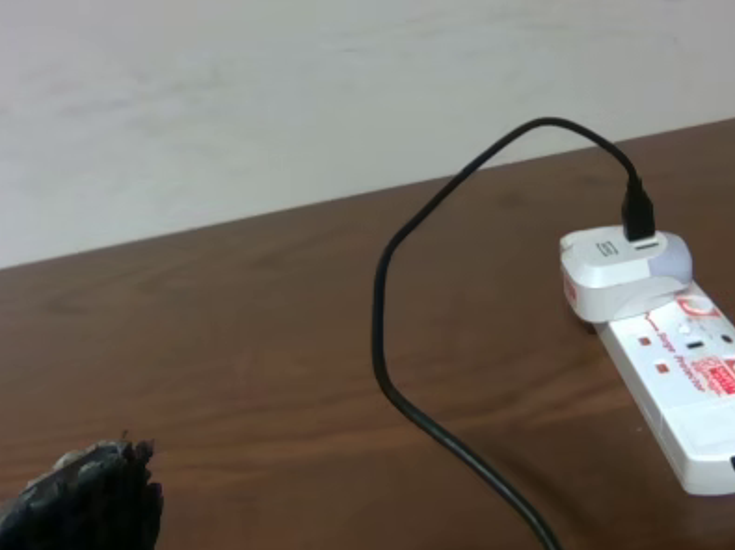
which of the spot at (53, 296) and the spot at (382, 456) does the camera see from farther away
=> the spot at (53, 296)
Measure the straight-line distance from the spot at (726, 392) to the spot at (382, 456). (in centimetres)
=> about 17.3 centimeters
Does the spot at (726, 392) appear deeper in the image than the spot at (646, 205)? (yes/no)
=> no
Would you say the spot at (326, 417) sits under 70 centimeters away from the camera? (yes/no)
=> yes
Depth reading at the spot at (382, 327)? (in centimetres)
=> about 41.1 centimeters
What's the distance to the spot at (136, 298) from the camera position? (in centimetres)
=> about 54.5 centimeters
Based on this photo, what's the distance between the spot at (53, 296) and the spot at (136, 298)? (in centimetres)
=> about 10.1 centimeters
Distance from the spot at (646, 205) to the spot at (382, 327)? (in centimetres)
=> about 18.6 centimeters
